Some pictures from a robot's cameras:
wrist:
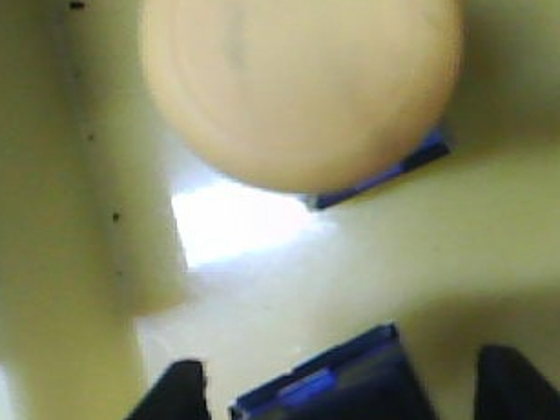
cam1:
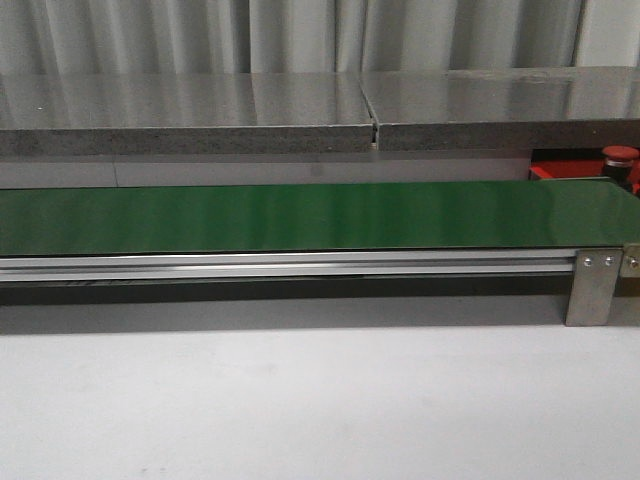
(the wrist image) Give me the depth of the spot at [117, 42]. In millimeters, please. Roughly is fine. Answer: 184 millimeters
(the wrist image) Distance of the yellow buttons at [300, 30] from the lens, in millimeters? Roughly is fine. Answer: 103 millimeters
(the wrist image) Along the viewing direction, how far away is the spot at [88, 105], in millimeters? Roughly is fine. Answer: 184 millimeters
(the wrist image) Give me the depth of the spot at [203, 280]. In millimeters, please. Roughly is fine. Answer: 181 millimeters
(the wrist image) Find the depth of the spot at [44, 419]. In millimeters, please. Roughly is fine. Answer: 159 millimeters
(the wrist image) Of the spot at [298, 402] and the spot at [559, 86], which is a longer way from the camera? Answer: the spot at [559, 86]
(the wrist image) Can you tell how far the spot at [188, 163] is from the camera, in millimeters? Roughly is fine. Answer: 181 millimeters
